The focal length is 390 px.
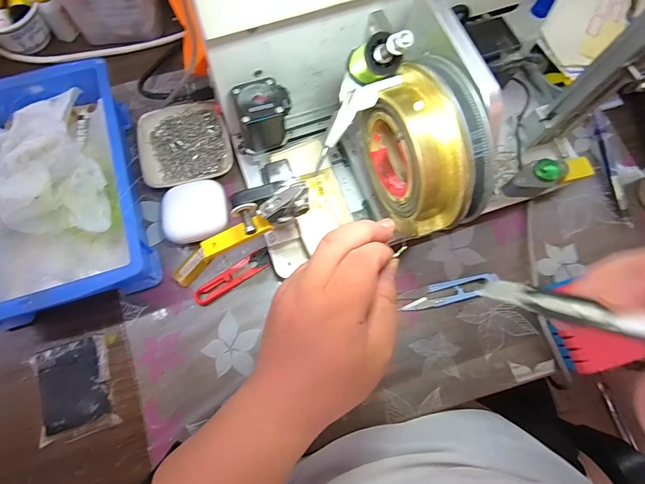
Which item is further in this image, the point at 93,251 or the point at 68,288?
the point at 93,251

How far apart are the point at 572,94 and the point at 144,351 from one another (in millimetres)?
474

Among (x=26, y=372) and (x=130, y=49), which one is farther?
(x=130, y=49)

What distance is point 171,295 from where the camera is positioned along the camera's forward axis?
15.46 inches

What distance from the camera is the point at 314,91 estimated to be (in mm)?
402

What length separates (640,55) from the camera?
0.32 meters

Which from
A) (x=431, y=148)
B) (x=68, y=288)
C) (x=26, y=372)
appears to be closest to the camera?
(x=431, y=148)

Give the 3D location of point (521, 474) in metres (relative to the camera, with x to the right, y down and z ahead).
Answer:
(0.141, 0.166, 0.300)

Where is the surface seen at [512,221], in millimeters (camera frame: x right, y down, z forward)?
(201, -23, 438)

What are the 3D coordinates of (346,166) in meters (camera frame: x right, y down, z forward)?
(0.024, -0.083, 0.425)

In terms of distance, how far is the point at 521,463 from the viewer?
311 mm

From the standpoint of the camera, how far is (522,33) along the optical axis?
422 mm

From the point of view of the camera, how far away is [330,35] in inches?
13.36

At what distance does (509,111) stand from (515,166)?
0.07m

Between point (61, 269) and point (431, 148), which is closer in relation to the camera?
point (431, 148)

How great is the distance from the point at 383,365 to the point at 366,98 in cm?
17.5

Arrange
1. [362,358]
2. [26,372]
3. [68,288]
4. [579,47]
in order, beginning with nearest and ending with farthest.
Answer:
[362,358] → [68,288] → [26,372] → [579,47]

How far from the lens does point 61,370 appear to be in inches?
14.26

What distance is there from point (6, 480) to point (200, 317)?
220mm

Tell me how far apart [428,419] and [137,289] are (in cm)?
30.6

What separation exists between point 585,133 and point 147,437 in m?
0.57

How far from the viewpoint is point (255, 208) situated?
0.29 m

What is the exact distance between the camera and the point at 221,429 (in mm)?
249
